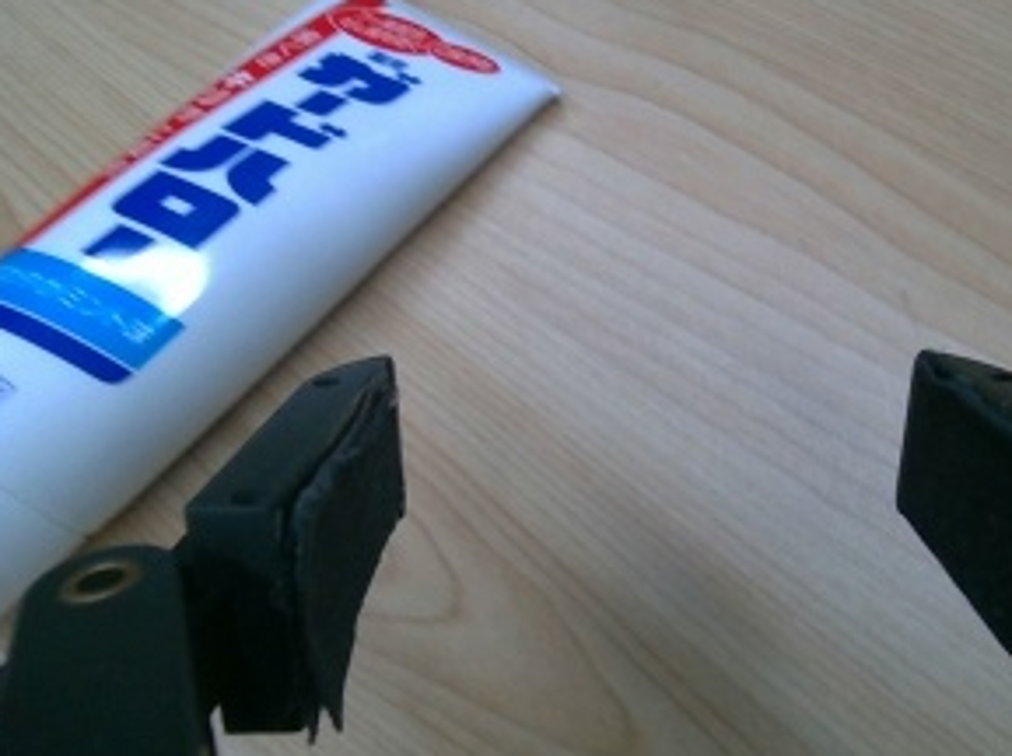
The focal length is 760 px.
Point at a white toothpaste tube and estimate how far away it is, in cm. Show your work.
Location: (78, 362)
Endpoints: (64, 207), (231, 401)
Span in pixels = √((231 − 64)² + (401 − 207)²) = 256 px
Real span ≈ 4.1 cm
Depth = focal length × real span / span in pixels = 760 × 4.1 / 256 = 12.2 cm
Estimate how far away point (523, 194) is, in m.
0.168
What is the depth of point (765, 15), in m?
0.192
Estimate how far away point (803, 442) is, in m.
0.148
